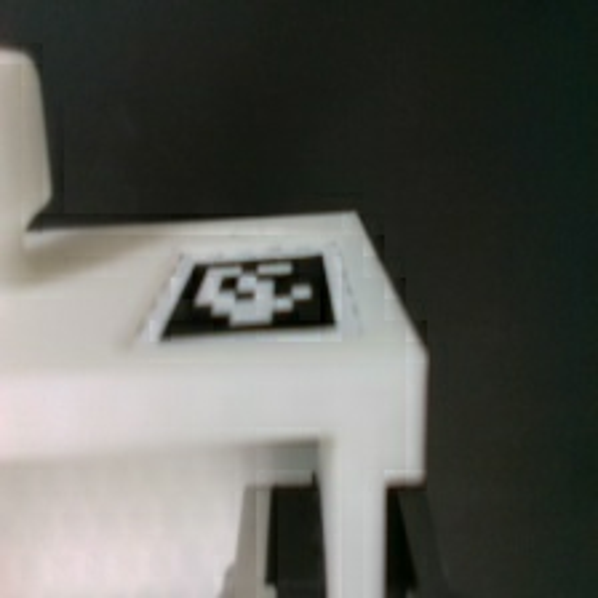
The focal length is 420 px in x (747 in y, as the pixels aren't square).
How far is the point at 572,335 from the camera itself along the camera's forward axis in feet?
0.481

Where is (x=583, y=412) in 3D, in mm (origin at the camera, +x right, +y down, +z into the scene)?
(101, 24, 153)

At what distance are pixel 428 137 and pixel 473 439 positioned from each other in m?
0.065

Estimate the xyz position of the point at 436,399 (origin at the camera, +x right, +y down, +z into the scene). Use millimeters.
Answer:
(47, 21, 149)

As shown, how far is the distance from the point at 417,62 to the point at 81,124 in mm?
100

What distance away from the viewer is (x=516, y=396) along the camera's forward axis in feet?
0.494

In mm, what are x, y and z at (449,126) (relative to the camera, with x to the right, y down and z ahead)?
(45, -29, 130)

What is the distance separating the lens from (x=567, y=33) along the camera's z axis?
0.415 feet

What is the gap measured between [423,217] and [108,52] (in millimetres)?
99

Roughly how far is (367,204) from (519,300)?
5.6 cm

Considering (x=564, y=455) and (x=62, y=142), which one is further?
(x=564, y=455)

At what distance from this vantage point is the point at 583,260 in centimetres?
14.1

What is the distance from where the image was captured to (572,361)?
0.149 meters

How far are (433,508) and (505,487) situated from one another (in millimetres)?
27

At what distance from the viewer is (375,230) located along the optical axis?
0.136 m

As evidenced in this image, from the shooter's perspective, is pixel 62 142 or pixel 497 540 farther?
pixel 497 540

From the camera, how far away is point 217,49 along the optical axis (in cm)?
12.3

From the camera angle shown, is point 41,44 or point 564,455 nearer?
point 41,44

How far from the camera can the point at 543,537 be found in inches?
6.43

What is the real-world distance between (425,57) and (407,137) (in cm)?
1.4

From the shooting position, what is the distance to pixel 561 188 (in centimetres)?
13.6
